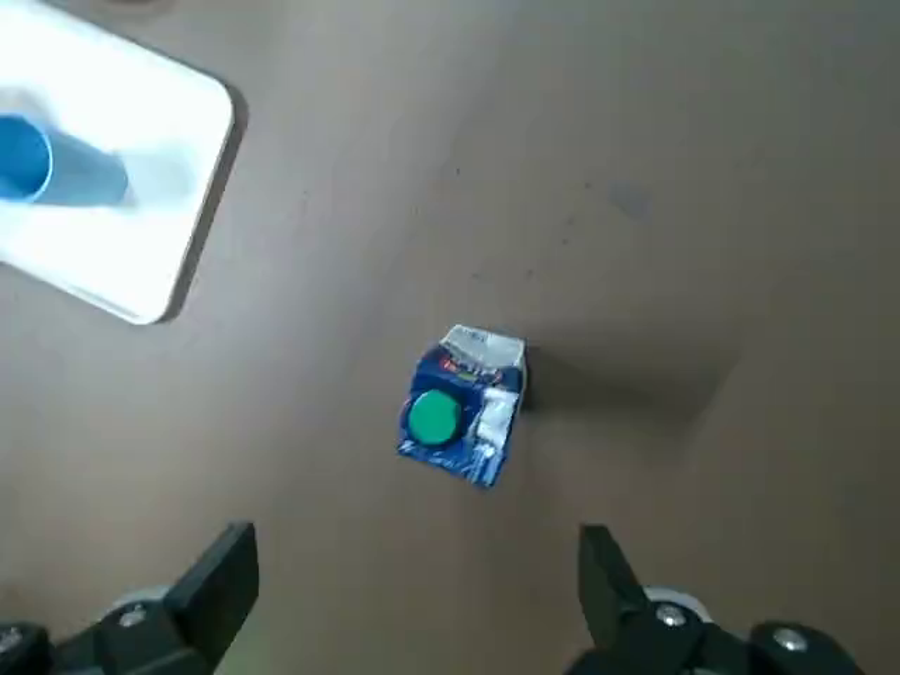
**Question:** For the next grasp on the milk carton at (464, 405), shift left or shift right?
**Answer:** Going by the photo, right.

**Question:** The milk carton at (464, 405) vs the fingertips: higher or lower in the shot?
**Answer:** In the shot, the milk carton at (464, 405) appears higher than the fingertips.

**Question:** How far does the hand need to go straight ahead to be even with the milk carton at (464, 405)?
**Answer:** 198 mm.

